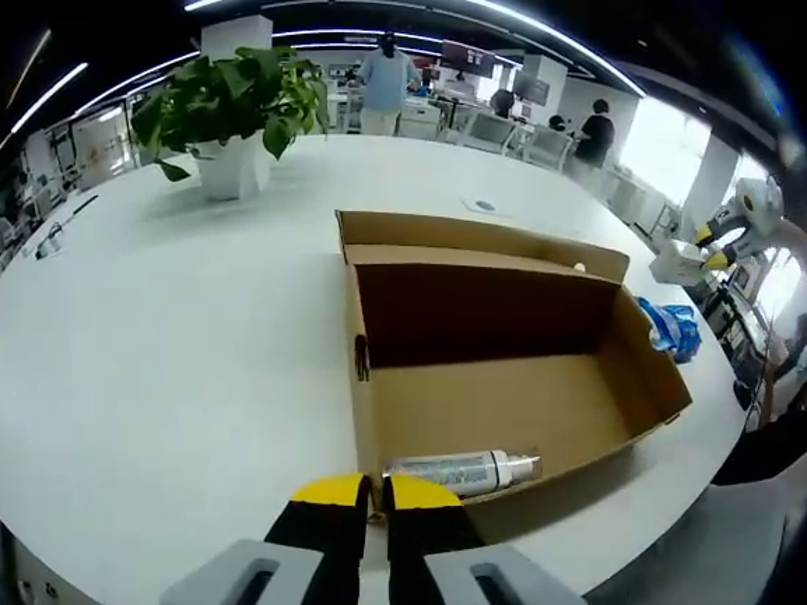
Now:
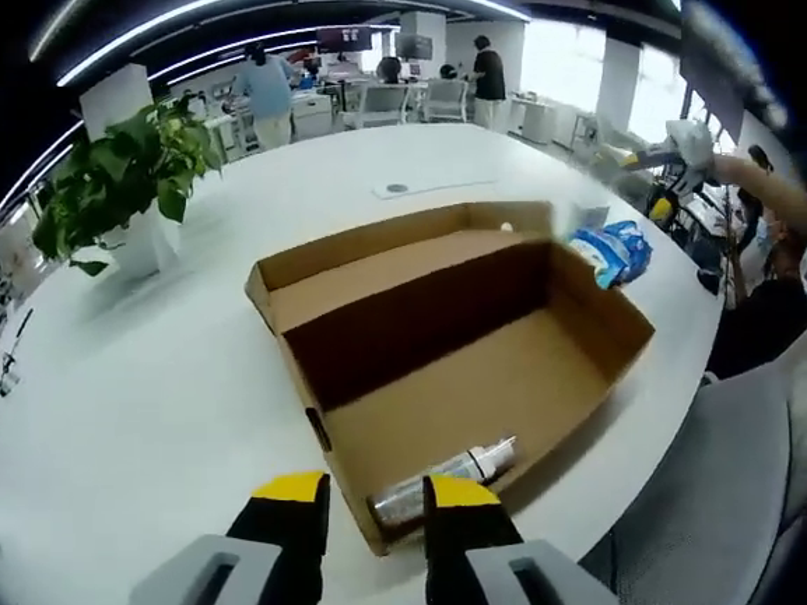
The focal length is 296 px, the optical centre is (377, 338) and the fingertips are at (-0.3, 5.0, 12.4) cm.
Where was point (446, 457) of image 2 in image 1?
[469, 449]
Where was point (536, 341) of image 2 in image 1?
[577, 379]
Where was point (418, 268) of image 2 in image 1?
[494, 264]
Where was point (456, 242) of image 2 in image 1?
[531, 262]
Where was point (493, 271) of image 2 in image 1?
[561, 294]
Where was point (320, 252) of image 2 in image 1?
[402, 226]
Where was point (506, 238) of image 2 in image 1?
[579, 273]
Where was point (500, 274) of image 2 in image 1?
[566, 300]
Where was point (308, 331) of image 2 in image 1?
[378, 276]
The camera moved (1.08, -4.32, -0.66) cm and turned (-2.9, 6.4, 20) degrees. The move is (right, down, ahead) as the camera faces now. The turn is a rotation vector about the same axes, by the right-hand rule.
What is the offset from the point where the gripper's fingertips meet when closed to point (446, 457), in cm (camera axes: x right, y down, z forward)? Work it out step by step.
Match in image 1: (469, 449)
Lens distortion: small
Without the rotation = (469, 449) rotated by (2.9, -6.4, -20) degrees = (461, 399)
Shift in y = 399 − 457 = -58 px
Pixels from centre = 399 − 338 = 61 px
Depth = (focal length × move down − pixels from centre × move ahead) / shift = (296 × (-4.32) − 61 × (-0.66)) / (-58) = (-1278.72 − (-40.26)) / (-58) = -1238.46 / (-58) = 21.4 cm
Right of the camera ≈ 5.4 cm
Down from the camera ≈ 9.3 cm
Offset = (right, down, depth) − fingertips = (5.4, 9.3, 21.4) − (-0.3, 5.0, 12.4) = (5.7, 4.3, 9.0) cm
Between the fingers? no
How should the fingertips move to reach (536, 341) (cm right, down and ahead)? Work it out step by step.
Match in image 1: (577, 379)
Lens distortion: too large to triangulate
Estimated depth ≈ 28.8 cm
Right of the camera ≈ 17.3 cm
Down from the camera ≈ 0.3 cm
Offset = (right, down, depth) − fingertips = (17.3, 0.3, 28.8) − (-0.3, 5.0, 12.4) = (17.6, -4.7, 16.4) cm
Between the fingers? no
